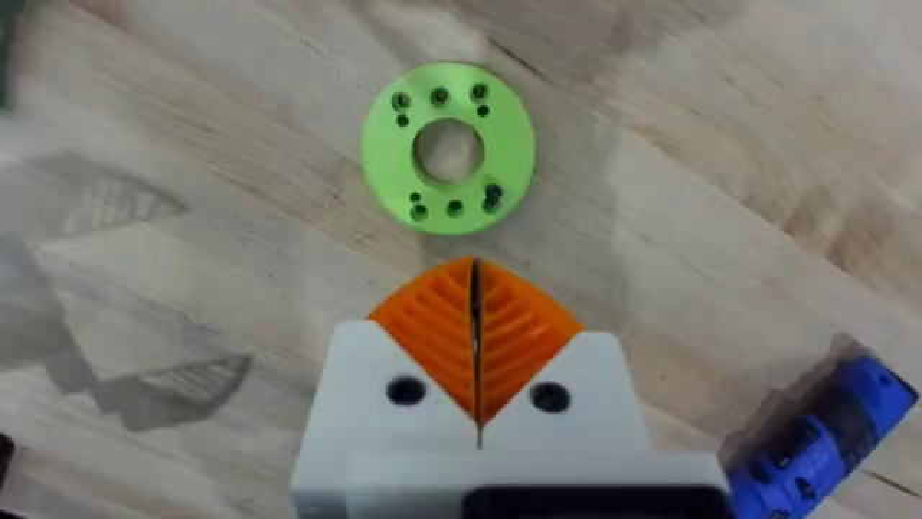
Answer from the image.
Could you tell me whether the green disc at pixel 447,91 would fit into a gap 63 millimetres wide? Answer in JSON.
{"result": false}
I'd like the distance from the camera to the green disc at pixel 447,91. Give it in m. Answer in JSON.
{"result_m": 0.259}
